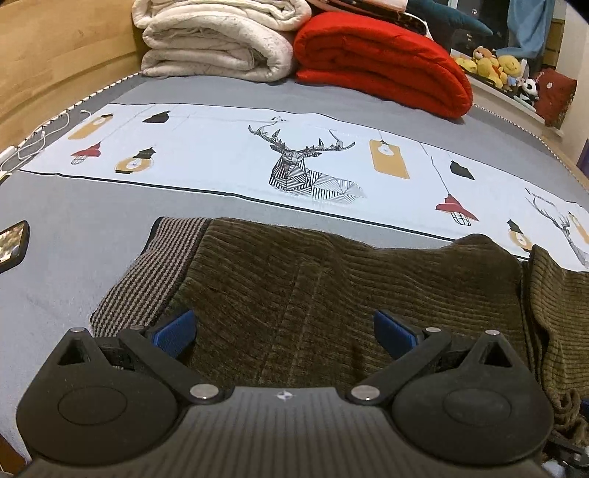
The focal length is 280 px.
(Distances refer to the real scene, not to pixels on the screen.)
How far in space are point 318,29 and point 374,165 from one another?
1.685 feet

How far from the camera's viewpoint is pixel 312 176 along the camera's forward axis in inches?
14.22

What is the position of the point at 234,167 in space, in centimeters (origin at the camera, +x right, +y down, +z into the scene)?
(-7.1, -10.6, 36.0)

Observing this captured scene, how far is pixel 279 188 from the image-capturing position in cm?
33.5

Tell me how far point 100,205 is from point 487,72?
182.6 centimetres

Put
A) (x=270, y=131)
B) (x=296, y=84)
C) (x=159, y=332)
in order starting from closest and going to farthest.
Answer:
(x=159, y=332) < (x=270, y=131) < (x=296, y=84)

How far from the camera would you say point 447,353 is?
0.079 metres

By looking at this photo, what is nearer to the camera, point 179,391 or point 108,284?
point 179,391

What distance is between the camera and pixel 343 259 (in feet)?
0.760

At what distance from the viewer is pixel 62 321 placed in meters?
0.181

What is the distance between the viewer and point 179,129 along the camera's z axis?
43.7cm

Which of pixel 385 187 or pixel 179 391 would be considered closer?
pixel 179 391

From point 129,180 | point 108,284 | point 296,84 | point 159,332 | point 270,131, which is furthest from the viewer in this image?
point 296,84

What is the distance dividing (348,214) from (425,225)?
0.104 meters

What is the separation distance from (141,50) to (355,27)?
76.8 centimetres

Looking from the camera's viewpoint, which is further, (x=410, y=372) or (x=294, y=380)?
(x=294, y=380)

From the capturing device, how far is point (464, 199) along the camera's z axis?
0.375 metres

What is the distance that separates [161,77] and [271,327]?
3.062 feet

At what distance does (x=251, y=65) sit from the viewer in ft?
2.228

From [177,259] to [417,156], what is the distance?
0.465 m

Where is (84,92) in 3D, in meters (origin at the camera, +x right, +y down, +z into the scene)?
(-0.627, -0.474, 0.576)

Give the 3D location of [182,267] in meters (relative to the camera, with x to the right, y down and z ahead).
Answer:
(-0.065, 0.014, 0.162)

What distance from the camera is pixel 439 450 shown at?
0.037m
